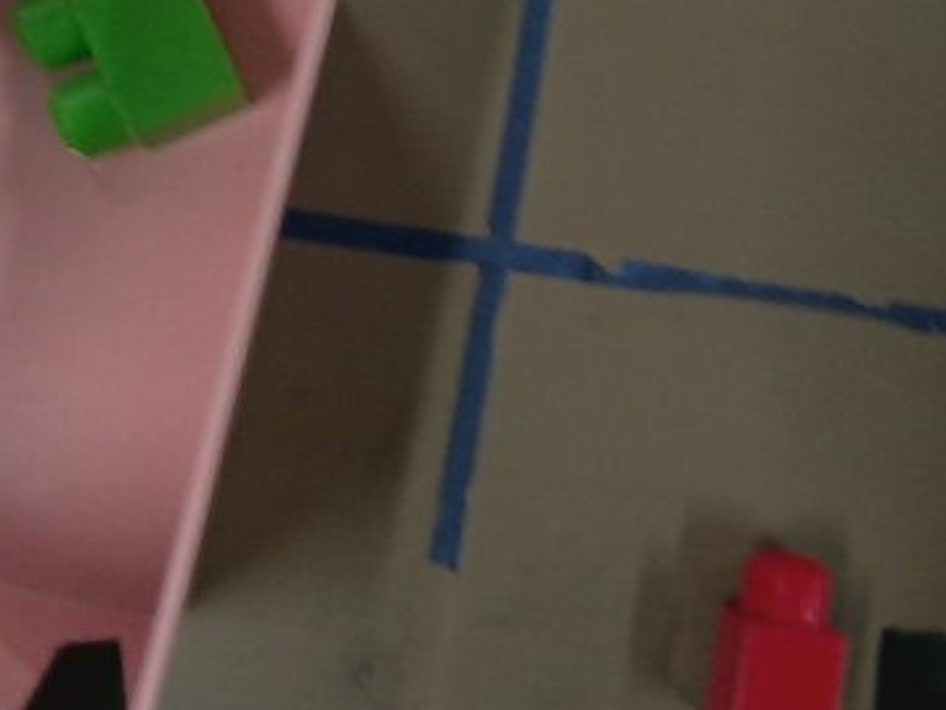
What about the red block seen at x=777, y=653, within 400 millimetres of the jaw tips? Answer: Yes.
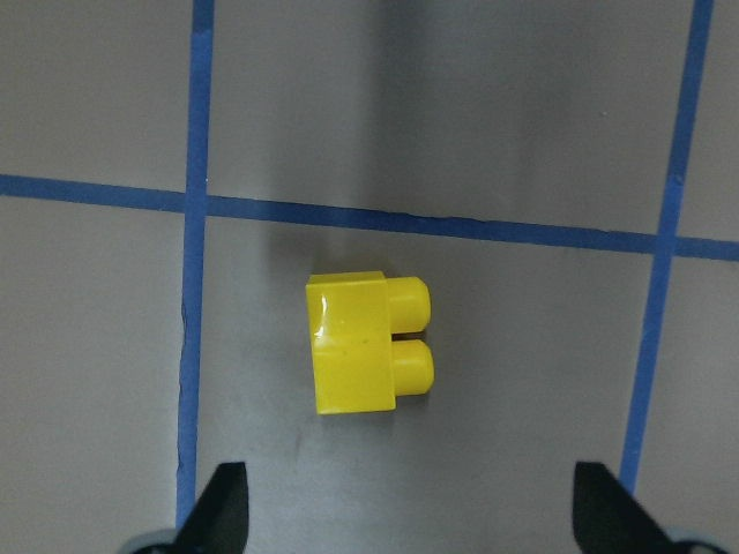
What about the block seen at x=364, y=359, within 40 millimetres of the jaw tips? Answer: No.
